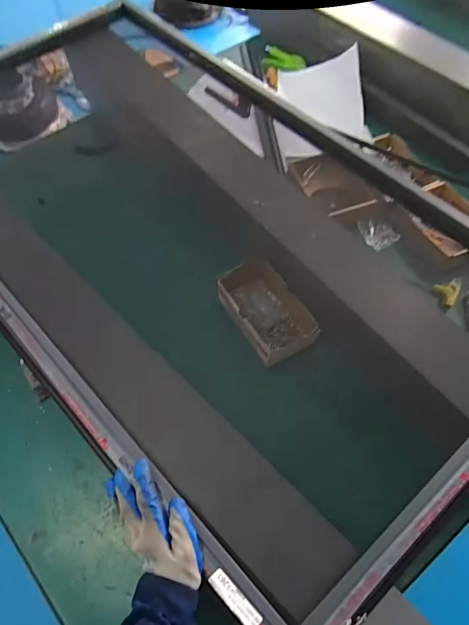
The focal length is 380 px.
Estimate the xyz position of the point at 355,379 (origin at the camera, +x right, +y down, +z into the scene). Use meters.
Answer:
(0.204, 0.121, 0.628)

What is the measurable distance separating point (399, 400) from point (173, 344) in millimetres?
566

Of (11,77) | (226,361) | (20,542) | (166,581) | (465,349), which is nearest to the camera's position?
(166,581)

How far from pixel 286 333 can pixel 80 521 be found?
18.56 inches

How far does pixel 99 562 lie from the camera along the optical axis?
1.585 ft

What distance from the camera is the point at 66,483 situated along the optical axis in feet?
1.823

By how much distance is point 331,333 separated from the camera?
26.54 inches

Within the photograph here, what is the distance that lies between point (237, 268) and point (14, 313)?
0.379 metres

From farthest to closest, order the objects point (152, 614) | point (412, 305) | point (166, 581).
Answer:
1. point (412, 305)
2. point (166, 581)
3. point (152, 614)

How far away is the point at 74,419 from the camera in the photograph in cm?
48.6

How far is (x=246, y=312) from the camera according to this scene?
2.404 ft

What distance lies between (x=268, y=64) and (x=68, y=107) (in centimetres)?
168.7

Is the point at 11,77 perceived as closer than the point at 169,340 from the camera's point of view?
No

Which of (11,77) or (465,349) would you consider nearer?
(465,349)

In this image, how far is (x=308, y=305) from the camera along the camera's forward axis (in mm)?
709

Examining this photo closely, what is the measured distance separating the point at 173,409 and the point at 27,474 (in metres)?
0.294

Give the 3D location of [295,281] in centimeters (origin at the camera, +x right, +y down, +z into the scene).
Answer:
(10.8, -4.3, 71.1)

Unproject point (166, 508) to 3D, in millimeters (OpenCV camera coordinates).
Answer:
(-82, 235, 404)

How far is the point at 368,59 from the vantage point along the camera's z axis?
107.3cm

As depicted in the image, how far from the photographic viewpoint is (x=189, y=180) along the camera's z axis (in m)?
0.942

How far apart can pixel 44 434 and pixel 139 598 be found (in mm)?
345

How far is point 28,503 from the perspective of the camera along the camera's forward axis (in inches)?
21.27

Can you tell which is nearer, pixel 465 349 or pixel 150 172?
pixel 465 349
